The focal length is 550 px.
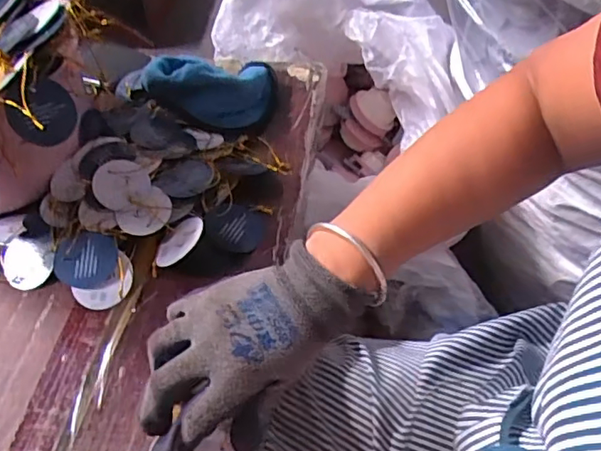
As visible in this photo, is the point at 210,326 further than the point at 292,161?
No

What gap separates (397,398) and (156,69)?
397 millimetres

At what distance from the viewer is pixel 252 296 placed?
359 millimetres

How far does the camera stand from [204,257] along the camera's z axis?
48.4 centimetres

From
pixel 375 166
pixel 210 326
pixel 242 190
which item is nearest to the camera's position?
pixel 210 326

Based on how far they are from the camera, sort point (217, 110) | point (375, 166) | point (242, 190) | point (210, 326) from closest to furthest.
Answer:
point (210, 326)
point (242, 190)
point (217, 110)
point (375, 166)

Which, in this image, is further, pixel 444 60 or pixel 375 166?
pixel 375 166

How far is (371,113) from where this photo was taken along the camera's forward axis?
905 mm

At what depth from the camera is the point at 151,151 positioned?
0.529 meters

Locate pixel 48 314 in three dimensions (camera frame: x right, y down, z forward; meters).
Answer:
(-0.207, 0.073, 0.453)

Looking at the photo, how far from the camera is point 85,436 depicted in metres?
0.389

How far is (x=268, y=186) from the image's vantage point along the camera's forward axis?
0.529 m

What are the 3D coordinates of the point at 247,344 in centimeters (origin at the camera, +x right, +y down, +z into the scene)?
(-3.3, 7.3, 34.0)

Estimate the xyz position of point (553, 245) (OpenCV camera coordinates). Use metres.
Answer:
(0.342, 0.026, 0.751)

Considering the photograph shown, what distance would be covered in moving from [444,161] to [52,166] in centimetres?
36.6

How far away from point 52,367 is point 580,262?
633mm

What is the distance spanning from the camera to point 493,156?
0.371m

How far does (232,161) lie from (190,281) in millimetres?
144

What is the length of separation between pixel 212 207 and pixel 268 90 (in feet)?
0.573

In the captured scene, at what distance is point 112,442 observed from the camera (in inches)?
15.20

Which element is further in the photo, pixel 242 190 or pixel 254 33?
pixel 254 33

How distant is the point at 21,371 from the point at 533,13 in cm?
55.2

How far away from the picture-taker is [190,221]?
47.8cm
